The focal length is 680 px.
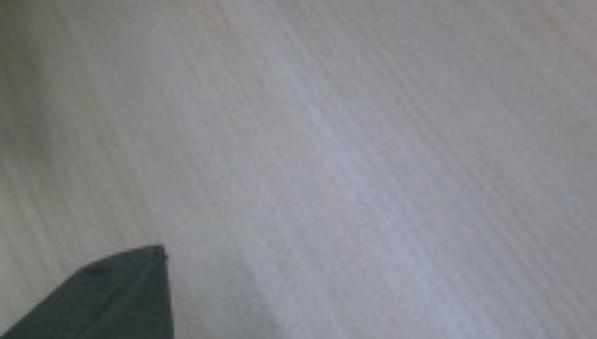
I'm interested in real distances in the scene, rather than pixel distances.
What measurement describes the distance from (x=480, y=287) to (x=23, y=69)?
0.329 feet

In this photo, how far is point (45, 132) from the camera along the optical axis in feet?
0.443

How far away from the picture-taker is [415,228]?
114mm

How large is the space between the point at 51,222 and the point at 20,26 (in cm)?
5.1

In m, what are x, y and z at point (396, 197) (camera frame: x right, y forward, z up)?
(0.017, 0.118, -0.005)

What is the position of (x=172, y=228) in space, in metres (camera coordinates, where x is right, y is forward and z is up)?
(-0.021, 0.119, -0.010)

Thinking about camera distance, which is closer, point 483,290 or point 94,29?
point 483,290

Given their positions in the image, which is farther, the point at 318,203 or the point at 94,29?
the point at 94,29

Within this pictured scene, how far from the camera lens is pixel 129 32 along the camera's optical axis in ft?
0.486

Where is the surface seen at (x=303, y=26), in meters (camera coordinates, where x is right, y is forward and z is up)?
(0.002, 0.145, 0.029)

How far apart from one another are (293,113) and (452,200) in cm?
3.5

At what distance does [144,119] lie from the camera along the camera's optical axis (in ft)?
0.440

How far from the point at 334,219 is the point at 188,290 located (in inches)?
1.07

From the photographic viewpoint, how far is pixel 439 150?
12.3cm

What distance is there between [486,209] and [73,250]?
0.071 m

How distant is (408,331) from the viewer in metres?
0.104

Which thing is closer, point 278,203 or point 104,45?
point 278,203

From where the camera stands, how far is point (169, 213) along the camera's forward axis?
12.1 centimetres

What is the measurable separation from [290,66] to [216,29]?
19mm

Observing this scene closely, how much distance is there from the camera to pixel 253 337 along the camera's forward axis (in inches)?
4.18

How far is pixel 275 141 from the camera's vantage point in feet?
0.420
